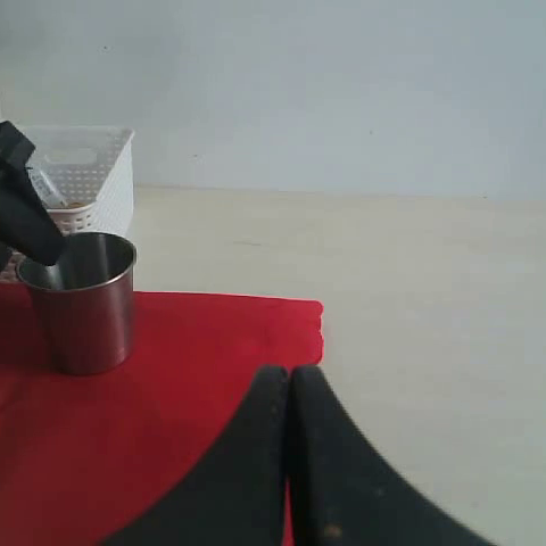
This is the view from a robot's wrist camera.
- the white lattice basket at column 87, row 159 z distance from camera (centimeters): 62.9
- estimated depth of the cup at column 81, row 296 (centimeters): 35.8
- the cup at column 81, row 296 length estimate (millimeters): 100
